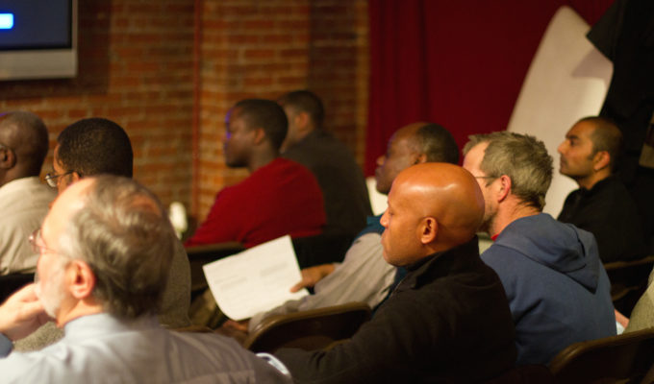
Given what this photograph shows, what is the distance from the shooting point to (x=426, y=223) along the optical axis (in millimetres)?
3936

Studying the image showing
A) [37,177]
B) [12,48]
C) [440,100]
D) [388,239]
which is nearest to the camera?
[388,239]

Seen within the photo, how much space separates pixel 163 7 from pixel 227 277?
4752 millimetres

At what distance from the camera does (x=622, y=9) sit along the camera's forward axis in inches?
317

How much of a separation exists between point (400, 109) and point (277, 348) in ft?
20.9

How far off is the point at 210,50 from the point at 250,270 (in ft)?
15.5

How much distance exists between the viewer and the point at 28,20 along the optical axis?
355 inches

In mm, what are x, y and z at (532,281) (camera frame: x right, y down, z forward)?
(547, 239, 4527)

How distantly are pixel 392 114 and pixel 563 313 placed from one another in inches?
260

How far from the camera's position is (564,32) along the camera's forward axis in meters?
9.12

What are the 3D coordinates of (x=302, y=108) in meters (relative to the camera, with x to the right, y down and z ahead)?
(-0.14, -0.46, 9.39)

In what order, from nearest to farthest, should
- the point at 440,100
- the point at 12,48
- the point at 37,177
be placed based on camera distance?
the point at 37,177 → the point at 12,48 → the point at 440,100

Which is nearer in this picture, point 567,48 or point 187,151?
point 567,48

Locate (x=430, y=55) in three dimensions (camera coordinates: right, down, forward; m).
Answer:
(0.66, -0.87, 10.80)

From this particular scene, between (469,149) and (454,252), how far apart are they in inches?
78.7

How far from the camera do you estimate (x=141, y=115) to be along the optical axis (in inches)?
407

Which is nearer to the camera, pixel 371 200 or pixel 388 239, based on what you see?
pixel 388 239

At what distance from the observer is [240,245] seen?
22.1 feet

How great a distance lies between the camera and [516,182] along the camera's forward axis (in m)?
5.23

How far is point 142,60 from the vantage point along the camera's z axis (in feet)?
33.6

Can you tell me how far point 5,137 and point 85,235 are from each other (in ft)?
12.5

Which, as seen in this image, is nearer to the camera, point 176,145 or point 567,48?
point 567,48

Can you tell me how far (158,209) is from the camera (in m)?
2.70
